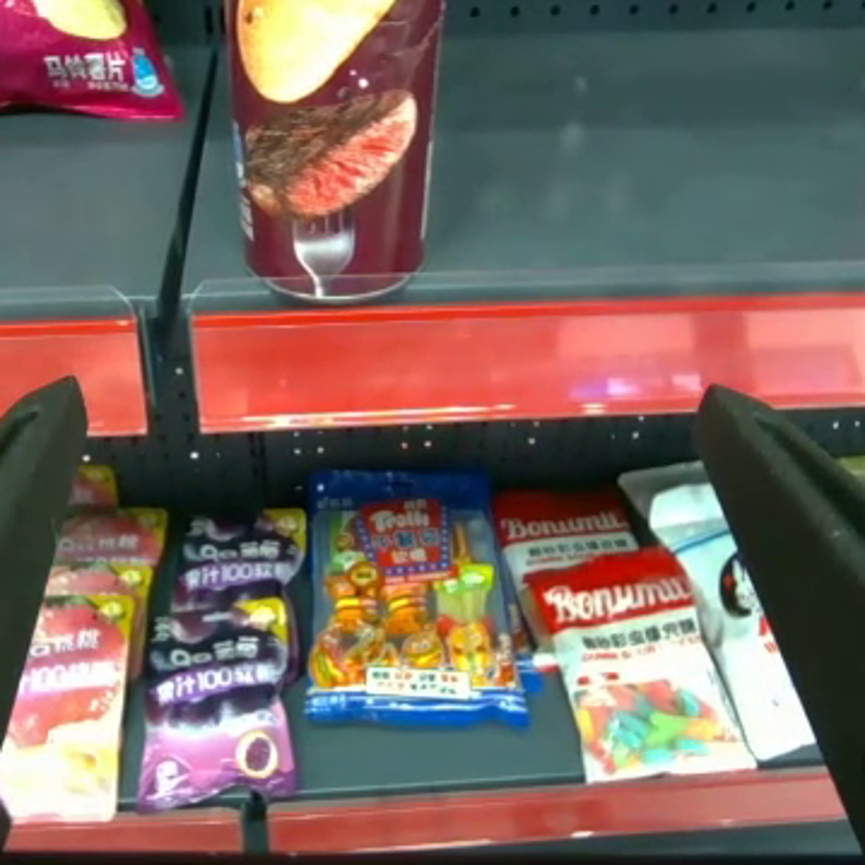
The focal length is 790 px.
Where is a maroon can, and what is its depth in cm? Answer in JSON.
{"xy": [333, 56], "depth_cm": 21.4}
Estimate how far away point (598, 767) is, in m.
0.561
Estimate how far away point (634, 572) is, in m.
0.639
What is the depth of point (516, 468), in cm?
73.2
